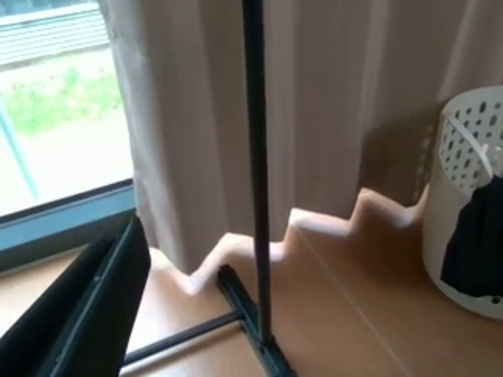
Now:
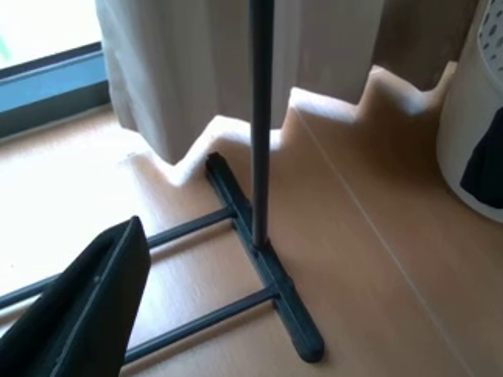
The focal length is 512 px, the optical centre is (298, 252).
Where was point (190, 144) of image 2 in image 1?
[204, 256]
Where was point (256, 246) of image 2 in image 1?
[262, 343]
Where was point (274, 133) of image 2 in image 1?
[276, 244]
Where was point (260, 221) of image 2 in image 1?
[265, 320]
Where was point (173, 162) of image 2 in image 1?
[189, 273]
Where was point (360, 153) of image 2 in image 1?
[355, 262]
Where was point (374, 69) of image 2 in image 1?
[363, 191]
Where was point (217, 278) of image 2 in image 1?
[226, 374]
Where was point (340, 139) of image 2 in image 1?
[336, 251]
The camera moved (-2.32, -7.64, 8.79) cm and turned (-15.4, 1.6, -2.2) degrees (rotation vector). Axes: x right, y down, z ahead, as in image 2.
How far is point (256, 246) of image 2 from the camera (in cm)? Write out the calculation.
In image 1: (262, 343)
Lens distortion: small
Corrected for the turn = (262, 343) rotated by (15.4, -1.6, 2.2) degrees = (247, 203)
Disparity in y = 203 - 246 = -43 px
Pixels from centre = 203 - 252 = -49 px
Depth = (focal length × move down - pixels from centre × move ahead) / disparity = (512 × (-7.64) - (-49) × 8.79) / (-43) = (-3911.68 - (-430.71)) / (-43) = -3480.97 / (-43) = 81.0 cm
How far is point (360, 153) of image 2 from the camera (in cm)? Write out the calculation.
In image 1: (355, 262)
Lens distortion: small
Corrected for the turn = (355, 262) rotated by (15.4, -1.6, 2.2) degrees = (344, 124)
Disparity in y = 124 - 153 = -29 px
Pixels from centre = 124 - 252 = -128 px
Depth = (focal length × move down - pixels from centre × move ahead) / disparity = (512 × (-7.64) - (-128) × 8.79) / (-29) = (-3911.68 - (-1125.12)) / (-29) = -2786.56 / (-29) = 96.1 cm
